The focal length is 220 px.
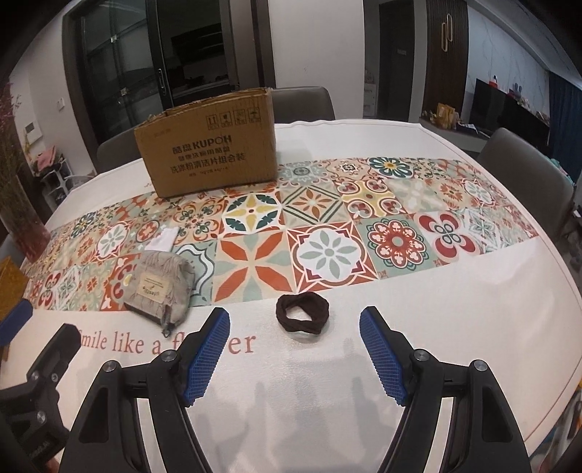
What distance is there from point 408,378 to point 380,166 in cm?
42.1

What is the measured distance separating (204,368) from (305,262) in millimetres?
185

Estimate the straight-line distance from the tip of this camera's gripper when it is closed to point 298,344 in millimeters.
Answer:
78

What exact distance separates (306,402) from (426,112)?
286.5 centimetres

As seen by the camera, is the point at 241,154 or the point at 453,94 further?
the point at 453,94

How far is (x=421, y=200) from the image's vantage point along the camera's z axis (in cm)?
32.1

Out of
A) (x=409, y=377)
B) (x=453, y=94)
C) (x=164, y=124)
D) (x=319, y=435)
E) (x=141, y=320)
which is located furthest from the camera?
(x=453, y=94)

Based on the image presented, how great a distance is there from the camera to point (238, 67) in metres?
1.158

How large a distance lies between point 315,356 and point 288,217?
189 millimetres

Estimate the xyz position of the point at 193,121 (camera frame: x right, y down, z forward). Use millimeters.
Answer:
(-152, -194, 273)

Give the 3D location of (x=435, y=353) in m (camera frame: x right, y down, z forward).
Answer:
(0.136, 0.099, 0.168)

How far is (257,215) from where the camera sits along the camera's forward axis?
0.315 m

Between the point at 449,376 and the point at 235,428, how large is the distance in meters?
0.168

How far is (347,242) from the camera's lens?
269mm

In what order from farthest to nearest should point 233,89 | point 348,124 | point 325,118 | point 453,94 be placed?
point 453,94 → point 233,89 → point 325,118 → point 348,124

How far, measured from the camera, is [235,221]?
310 millimetres

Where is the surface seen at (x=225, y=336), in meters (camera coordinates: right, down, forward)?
(-0.036, 0.045, 0.108)

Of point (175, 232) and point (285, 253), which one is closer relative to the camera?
point (285, 253)

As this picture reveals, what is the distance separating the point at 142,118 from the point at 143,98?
1964mm

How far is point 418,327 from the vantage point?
18.9cm

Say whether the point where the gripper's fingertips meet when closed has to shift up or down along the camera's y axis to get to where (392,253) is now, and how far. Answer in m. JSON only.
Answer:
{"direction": "up", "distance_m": 0.033}

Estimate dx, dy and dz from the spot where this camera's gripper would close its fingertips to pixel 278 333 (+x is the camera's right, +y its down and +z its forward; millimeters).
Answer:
(-16, 41, 69)

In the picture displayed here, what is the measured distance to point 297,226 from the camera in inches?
11.56

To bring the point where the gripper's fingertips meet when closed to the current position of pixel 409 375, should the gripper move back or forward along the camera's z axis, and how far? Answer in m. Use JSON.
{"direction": "back", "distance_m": 0.065}

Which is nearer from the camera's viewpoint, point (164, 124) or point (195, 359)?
point (195, 359)

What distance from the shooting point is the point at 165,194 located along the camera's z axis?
1.187 ft

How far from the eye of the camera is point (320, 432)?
13.6 centimetres
